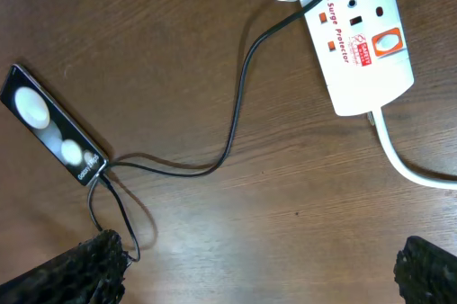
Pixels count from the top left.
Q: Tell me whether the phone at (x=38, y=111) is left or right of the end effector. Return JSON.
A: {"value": "left"}
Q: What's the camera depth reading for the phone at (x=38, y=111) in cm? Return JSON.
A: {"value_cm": 37.5}
